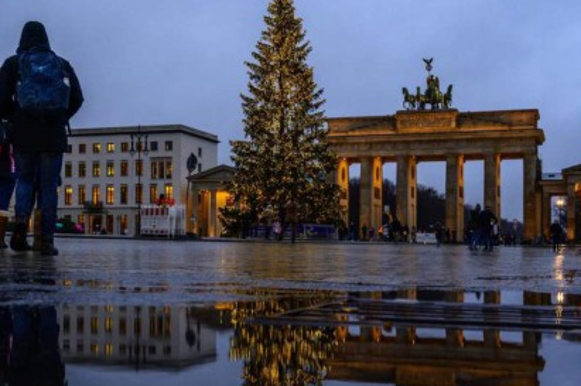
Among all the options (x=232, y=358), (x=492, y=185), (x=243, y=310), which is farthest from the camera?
(x=492, y=185)

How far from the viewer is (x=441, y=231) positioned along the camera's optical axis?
57646 mm

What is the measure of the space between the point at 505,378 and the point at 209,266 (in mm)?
6942

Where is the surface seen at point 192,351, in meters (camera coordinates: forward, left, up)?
(2.30, 0.28, -0.46)

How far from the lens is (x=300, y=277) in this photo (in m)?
6.80

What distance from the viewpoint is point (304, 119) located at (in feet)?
155

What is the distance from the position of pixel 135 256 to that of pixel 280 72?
123 ft

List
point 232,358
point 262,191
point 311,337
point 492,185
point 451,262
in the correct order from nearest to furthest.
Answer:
point 232,358
point 311,337
point 451,262
point 262,191
point 492,185

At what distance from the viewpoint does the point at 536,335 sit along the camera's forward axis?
2767 mm

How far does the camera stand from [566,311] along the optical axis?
380 centimetres

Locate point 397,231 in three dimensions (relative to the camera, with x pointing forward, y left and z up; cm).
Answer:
(5858, -785, -280)

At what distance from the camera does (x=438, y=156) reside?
7477 cm

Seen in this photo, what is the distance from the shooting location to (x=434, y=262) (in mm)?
12599

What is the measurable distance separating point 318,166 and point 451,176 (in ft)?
95.9

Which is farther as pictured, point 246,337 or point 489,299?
point 489,299

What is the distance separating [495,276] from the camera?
26.0ft

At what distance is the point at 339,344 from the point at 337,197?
154 feet

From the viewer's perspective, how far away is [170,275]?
661cm

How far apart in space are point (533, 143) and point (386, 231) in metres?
18.9

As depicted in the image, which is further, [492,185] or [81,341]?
[492,185]

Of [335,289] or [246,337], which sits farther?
[335,289]

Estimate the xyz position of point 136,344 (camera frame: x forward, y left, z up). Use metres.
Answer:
(2.42, 0.47, -0.46)

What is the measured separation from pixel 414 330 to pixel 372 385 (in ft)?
3.76
